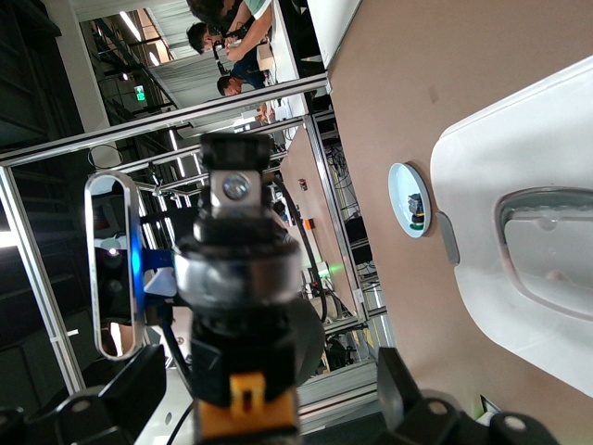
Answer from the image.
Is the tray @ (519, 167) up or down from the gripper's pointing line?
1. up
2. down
1
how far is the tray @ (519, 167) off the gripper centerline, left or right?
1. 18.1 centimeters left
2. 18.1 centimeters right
2
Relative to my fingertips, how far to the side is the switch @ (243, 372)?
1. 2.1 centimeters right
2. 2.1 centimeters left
2
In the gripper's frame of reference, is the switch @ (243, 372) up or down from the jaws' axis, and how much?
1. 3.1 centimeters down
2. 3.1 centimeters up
1
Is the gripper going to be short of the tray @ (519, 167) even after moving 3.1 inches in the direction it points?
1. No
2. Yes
2
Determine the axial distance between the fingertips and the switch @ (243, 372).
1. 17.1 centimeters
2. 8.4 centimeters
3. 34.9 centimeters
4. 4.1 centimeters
4
